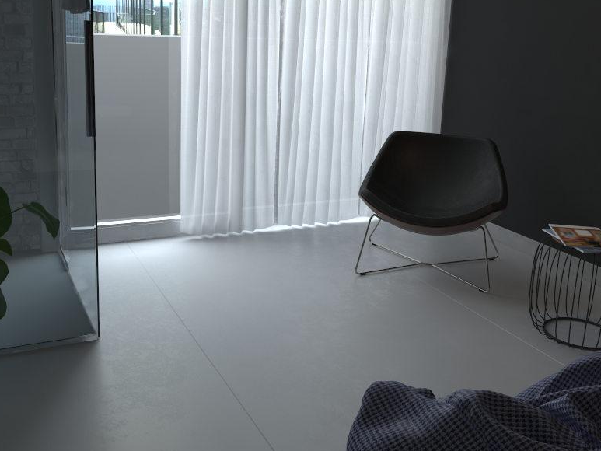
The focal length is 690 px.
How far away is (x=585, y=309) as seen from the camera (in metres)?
3.35

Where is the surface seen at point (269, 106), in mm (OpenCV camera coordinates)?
(-189, -725, 4132)

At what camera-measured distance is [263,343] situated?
2872mm

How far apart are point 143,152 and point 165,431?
2.09 meters

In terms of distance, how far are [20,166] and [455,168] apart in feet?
7.89

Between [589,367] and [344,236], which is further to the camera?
[344,236]

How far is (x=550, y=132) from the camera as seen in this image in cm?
383

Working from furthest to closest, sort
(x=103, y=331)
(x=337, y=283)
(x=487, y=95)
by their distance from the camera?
(x=487, y=95) > (x=337, y=283) > (x=103, y=331)

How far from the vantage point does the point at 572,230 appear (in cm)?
302

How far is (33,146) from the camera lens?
252 centimetres

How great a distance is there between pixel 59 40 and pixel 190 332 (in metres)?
1.29

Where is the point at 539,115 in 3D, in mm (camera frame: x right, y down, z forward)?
(1367, -630, 3891)

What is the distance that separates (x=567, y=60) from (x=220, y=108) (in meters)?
1.95

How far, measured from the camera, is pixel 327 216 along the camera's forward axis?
14.7 ft

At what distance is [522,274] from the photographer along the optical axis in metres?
3.78

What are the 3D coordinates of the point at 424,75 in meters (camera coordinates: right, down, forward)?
(0.83, -1.00, 4.52)

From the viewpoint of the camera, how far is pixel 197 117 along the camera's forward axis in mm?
3887

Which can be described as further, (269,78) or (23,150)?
(269,78)

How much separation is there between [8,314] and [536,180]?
113 inches

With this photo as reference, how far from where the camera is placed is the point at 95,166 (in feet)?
8.68

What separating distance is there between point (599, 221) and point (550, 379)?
2324 mm

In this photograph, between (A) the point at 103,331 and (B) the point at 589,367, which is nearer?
(B) the point at 589,367

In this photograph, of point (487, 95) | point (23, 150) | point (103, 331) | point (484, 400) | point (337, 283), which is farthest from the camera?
point (487, 95)
